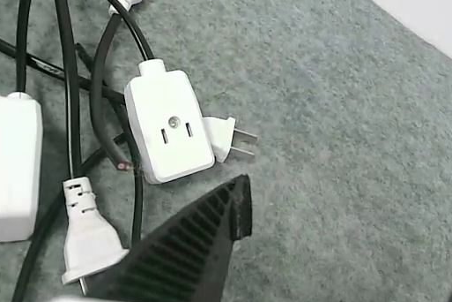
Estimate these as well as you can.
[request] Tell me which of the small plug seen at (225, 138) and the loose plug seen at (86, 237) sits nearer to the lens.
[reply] The loose plug
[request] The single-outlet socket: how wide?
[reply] 1.3 inches
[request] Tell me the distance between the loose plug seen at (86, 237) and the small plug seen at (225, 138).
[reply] 3.3 inches
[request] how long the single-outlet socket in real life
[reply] 2.4 inches
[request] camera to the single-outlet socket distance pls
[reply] 7.8 inches
